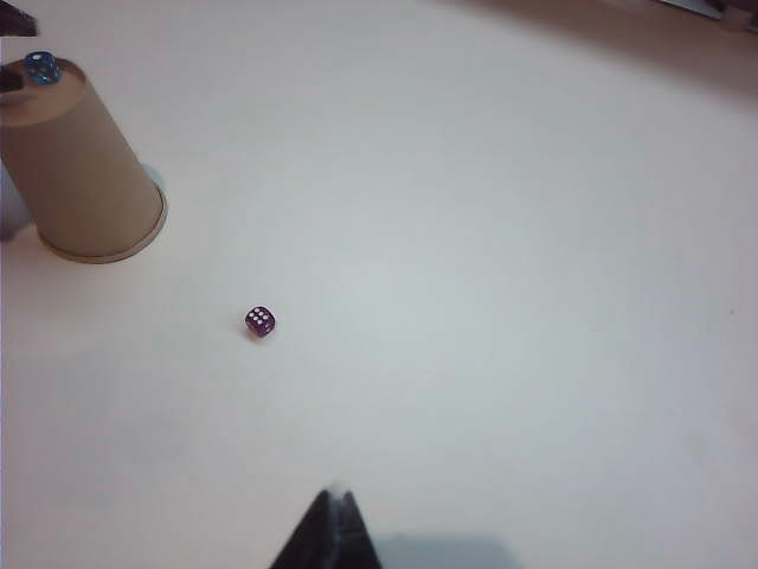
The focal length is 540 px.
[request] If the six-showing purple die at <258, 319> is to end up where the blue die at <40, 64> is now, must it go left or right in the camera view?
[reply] Left.
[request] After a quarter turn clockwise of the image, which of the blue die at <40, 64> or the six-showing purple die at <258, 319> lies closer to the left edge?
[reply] The six-showing purple die.
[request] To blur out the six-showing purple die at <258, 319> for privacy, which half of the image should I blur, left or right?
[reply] Left.
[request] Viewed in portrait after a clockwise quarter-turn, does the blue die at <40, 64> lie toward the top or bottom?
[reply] Top.
